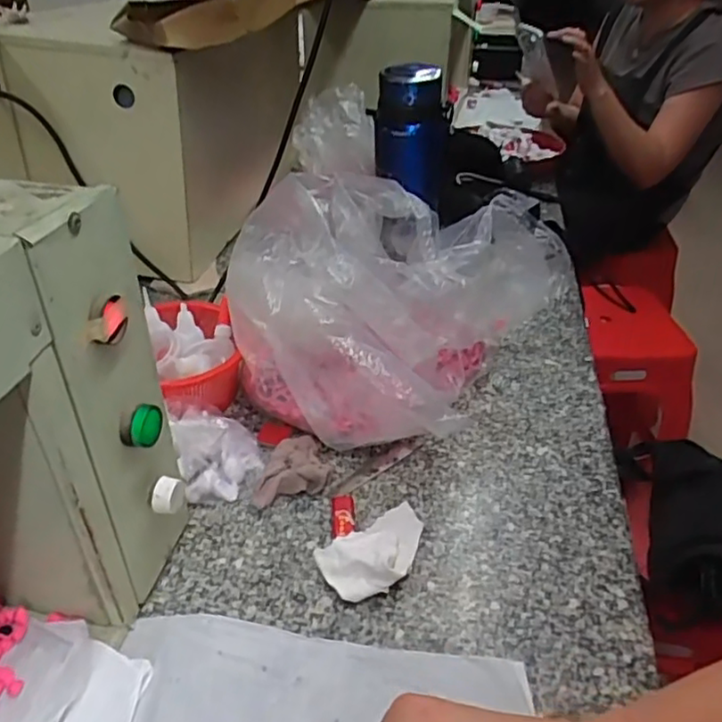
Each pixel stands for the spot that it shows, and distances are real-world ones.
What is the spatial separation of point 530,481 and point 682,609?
289 millimetres

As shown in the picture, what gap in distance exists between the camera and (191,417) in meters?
0.580

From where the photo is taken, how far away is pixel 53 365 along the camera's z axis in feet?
1.088

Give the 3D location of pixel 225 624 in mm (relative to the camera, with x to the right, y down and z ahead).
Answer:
(-92, 177, 431)

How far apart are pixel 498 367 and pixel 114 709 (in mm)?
488

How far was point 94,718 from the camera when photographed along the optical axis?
1.268ft

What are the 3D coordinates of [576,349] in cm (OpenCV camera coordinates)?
(24.9, -1.3, 74.2)

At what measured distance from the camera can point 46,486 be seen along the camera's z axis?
36.2 cm

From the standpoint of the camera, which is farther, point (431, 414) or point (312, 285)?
point (312, 285)

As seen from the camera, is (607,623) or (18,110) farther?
(18,110)

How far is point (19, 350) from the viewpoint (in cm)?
30.4

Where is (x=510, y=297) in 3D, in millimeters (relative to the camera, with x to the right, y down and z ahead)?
(150, -64, 643)

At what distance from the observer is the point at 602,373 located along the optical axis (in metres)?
1.171

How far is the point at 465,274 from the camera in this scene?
0.590 m

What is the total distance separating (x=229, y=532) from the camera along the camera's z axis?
0.521 metres

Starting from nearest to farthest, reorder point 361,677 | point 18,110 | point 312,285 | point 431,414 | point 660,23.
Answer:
point 361,677 < point 431,414 < point 312,285 < point 18,110 < point 660,23

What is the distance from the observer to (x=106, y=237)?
35.9cm

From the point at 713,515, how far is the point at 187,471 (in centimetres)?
63.8

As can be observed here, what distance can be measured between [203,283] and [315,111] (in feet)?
1.350

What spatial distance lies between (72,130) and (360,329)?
49.8 centimetres

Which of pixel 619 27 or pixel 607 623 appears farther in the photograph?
pixel 619 27

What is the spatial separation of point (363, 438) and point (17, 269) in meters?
0.340

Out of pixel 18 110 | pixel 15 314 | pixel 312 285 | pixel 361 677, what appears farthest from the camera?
pixel 18 110
